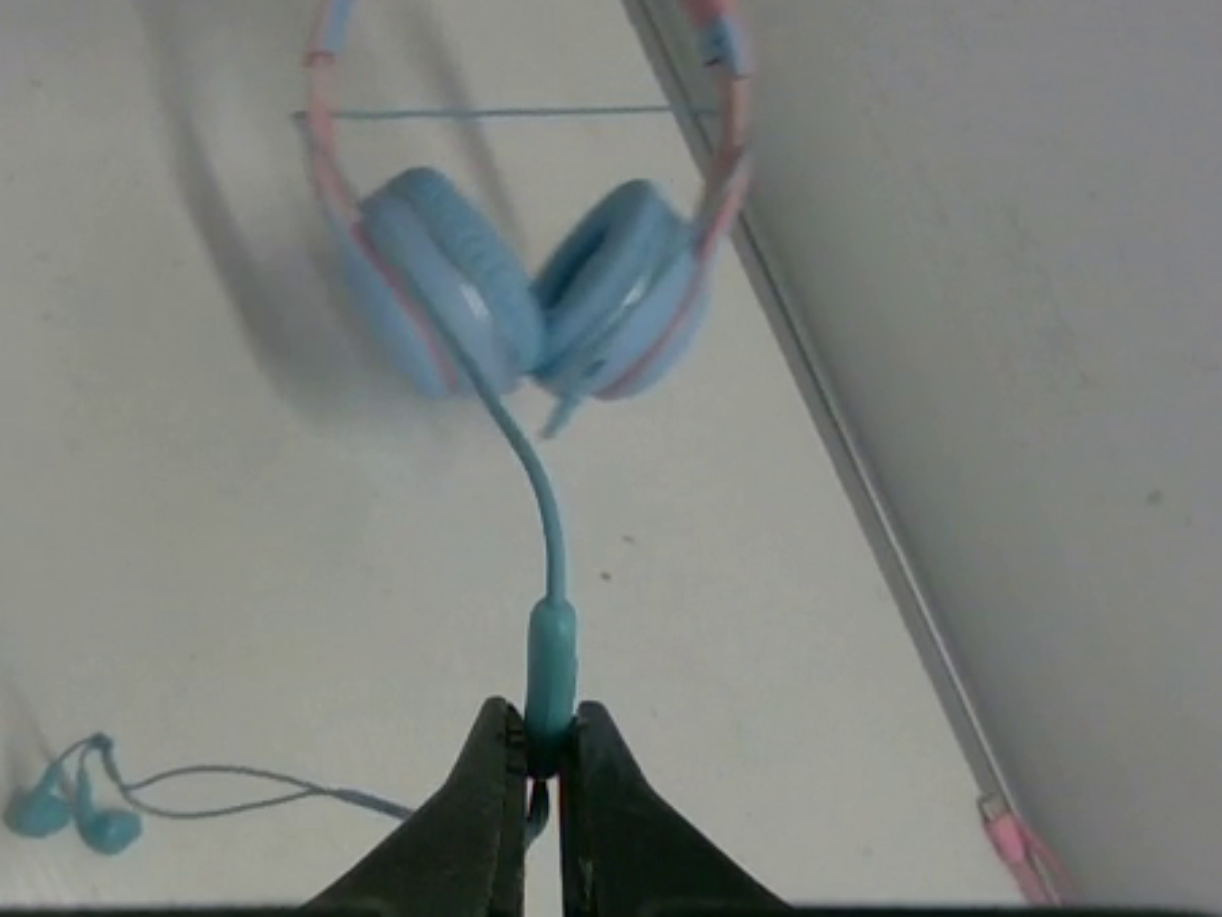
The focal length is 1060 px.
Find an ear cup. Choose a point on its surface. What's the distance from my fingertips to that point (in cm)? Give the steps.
Where the fingertips would meet: pixel (533, 724), depth ≈ 14.9 cm
Ear cup: pixel (612, 288), depth ≈ 39.1 cm
Forward = object depth - fingertip depth = 39.1 - 14.9 = 24.2 cm
Right of the fingertips ≈ 2.6 cm
Down from the fingertips ≈ -12.3 cm
Distance = √(forward² + right² + down²) = √(24.2² + 2.6² + (-12.3)²) = 27.3 cm
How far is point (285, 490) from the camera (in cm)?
44.1
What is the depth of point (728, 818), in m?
0.535
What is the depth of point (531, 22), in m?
0.598
